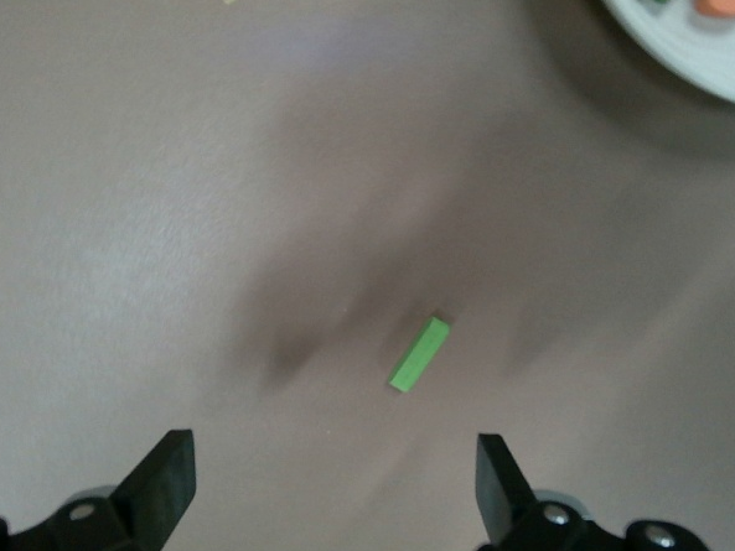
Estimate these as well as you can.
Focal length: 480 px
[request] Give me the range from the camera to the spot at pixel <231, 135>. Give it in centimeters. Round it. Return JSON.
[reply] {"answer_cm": 17}
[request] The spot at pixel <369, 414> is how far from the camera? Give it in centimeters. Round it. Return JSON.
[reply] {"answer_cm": 20}
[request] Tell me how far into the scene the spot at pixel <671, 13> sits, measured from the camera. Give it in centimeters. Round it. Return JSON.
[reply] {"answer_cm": 16}
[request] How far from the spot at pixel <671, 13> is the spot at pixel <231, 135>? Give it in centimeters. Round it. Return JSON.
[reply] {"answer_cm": 16}
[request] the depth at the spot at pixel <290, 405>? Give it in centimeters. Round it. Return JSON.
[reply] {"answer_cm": 20}
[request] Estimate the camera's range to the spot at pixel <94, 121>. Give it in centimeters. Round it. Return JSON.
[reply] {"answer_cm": 17}
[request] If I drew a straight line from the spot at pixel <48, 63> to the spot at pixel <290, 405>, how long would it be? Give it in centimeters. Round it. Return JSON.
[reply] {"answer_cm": 15}
